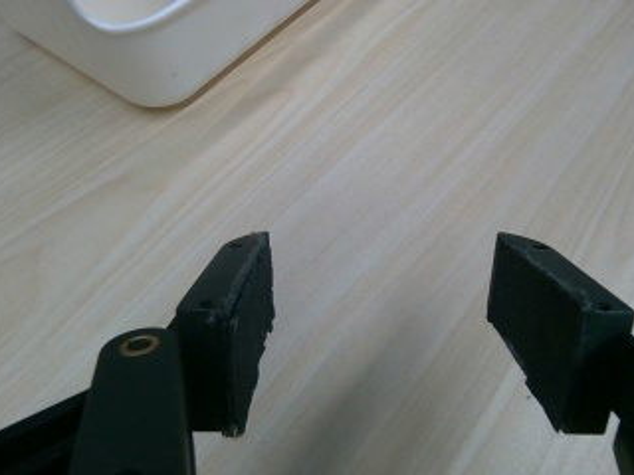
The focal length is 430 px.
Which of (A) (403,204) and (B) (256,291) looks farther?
(A) (403,204)

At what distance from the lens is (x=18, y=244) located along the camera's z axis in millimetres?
181

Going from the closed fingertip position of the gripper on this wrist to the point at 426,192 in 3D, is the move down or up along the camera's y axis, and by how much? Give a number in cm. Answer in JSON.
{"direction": "up", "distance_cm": 2.6}

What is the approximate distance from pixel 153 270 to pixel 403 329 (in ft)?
0.325

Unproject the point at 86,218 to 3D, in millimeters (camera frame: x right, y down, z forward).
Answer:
(-97, -8, 186)

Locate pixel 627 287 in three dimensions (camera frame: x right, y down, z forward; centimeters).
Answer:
(11.9, 2.0, 15.7)

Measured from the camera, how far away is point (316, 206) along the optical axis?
7.19 inches

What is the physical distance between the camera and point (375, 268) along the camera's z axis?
0.167m

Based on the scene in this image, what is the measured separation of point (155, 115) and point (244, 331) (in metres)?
0.168

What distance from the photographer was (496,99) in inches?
8.21

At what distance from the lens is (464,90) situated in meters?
0.213

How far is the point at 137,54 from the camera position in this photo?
0.176 metres

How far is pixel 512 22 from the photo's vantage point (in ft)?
0.780

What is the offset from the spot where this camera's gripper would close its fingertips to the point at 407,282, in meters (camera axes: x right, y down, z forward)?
(0.017, 0.011, 0.052)

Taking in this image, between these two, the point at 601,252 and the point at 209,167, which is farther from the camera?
the point at 209,167

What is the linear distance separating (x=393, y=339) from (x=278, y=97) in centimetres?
13.2

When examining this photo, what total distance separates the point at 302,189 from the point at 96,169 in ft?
0.309

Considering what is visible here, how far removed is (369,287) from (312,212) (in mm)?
41

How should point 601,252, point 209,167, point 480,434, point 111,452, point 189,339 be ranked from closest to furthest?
point 111,452 → point 189,339 → point 480,434 → point 601,252 → point 209,167

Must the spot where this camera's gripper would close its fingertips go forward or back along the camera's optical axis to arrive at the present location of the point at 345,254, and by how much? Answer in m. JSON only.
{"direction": "forward", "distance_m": 0.060}

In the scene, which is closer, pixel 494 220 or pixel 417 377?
pixel 417 377

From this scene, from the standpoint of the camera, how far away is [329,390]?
0.146 metres

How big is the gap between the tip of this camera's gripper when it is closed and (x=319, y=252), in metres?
0.063

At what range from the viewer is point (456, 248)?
17.0 cm

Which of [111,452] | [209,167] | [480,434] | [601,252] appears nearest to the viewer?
[111,452]

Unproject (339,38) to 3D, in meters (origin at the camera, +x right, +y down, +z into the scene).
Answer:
(0.013, -0.110, 0.236)

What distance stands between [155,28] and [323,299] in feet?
0.405
